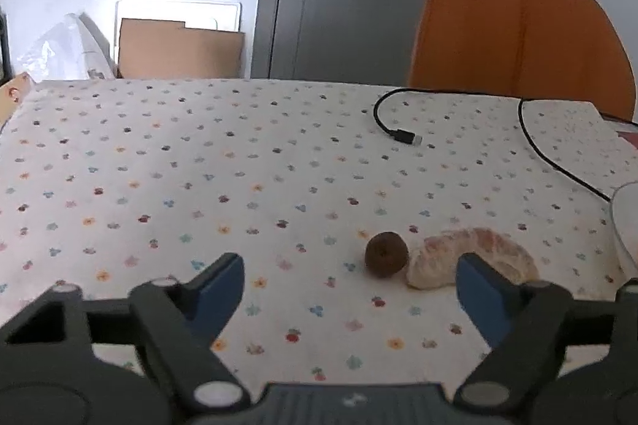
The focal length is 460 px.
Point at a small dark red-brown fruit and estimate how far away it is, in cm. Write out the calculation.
Pixel: (386, 253)
Endpoints: (365, 266), (404, 243)
Size in pixels = sqrt((404 - 365)**2 + (266 - 243)**2) = 45 px
Real size ~ 2.6 cm
Depth = focal length * real size / size in pixels = 460 * 2.6 / 45 = 26.6 cm
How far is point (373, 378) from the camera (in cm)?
19.9
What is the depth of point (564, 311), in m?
0.083
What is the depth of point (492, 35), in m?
0.718
